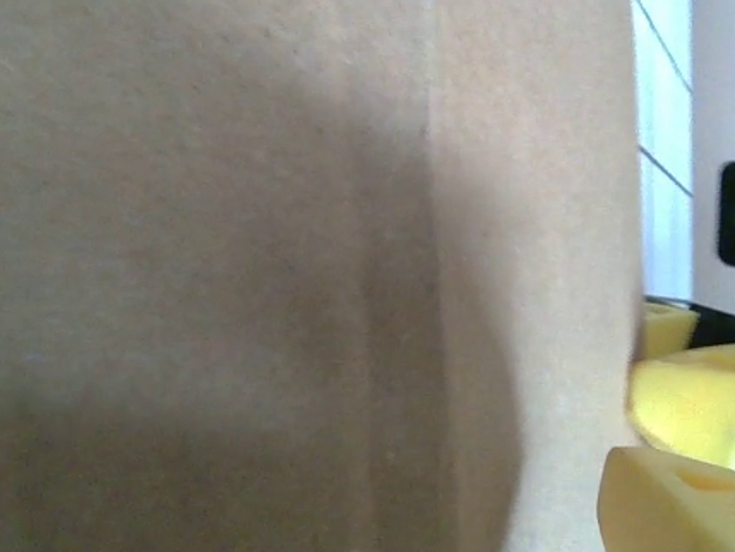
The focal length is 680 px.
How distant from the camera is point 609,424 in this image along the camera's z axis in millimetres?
181

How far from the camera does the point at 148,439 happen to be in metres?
0.059

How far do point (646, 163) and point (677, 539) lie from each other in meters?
0.443

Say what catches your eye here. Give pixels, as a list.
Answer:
- cardboard (252, 210)

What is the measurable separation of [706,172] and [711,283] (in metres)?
0.120

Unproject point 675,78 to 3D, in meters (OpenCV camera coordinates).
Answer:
(0.265, -0.171, 0.583)

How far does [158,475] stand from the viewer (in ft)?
0.198

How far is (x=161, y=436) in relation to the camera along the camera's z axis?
60 millimetres

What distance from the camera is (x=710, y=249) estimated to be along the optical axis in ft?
2.204

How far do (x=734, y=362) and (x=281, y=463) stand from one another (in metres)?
0.174

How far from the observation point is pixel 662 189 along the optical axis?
1.713ft

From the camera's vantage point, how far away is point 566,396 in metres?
0.149

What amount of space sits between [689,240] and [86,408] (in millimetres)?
662

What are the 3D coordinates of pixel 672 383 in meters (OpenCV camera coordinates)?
(0.087, 0.030, 0.199)

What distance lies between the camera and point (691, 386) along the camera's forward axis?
0.196m
